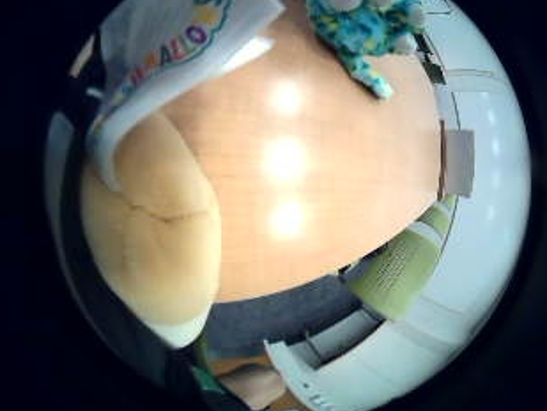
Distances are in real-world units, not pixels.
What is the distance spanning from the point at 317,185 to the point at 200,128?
77mm

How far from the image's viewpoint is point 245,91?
0.194 ft

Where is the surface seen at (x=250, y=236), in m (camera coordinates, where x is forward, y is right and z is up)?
(0.081, -0.014, -0.019)

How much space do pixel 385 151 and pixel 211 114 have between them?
14.1cm

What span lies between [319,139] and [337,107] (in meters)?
0.030

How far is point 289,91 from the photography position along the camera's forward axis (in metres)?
0.063

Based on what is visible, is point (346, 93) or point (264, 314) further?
point (264, 314)

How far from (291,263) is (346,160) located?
0.082 meters

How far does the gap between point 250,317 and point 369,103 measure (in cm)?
148.0

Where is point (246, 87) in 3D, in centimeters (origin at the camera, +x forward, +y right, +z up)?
(5.9, -1.6, 6.7)

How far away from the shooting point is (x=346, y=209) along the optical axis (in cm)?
8.9

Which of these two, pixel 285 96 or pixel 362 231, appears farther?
pixel 362 231

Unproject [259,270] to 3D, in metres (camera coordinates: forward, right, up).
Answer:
(0.089, -0.010, -0.046)

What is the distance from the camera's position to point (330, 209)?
0.087 m

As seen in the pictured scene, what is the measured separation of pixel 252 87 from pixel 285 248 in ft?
0.338

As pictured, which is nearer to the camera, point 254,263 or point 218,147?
point 218,147

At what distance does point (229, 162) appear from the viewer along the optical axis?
0.226 ft

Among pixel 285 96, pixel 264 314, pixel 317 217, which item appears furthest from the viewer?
pixel 264 314

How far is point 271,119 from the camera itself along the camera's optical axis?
66 millimetres

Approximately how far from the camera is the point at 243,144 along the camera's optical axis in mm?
67

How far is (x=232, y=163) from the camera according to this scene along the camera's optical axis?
0.228 feet

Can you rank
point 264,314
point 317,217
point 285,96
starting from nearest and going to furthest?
point 285,96, point 317,217, point 264,314

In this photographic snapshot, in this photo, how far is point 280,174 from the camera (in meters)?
0.075
